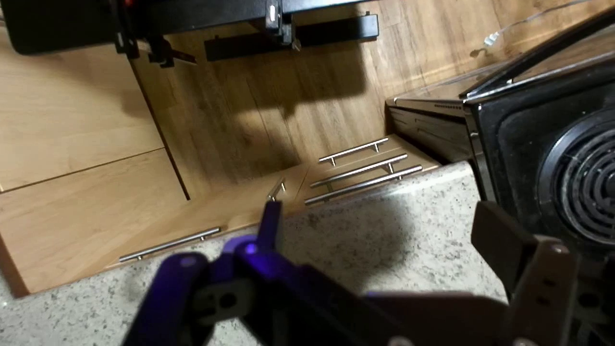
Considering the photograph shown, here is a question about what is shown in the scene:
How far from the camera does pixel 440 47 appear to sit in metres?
1.285

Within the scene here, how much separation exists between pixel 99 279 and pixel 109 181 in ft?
1.605

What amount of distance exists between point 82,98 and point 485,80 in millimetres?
1030

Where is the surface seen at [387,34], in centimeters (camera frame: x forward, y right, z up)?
(128.7, 28.2, 50.9)

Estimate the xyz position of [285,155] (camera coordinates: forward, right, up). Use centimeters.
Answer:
(139.7, -9.8, 7.2)

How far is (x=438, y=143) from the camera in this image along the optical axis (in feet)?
2.204

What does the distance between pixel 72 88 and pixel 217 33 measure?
20.94 inches

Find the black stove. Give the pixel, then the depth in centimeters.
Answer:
(552, 168), 45.0 centimeters

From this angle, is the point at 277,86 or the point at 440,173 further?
the point at 277,86

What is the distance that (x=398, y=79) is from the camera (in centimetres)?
131.6

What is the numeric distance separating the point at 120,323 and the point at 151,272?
110 mm

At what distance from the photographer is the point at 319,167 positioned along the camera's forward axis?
1057 millimetres

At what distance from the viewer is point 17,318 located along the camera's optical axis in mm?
588

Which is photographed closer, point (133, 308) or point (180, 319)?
point (180, 319)

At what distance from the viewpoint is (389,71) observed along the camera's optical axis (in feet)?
4.306

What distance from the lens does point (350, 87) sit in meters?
1.331

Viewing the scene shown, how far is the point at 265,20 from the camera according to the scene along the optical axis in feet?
1.514

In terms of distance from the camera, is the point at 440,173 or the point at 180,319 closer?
the point at 180,319
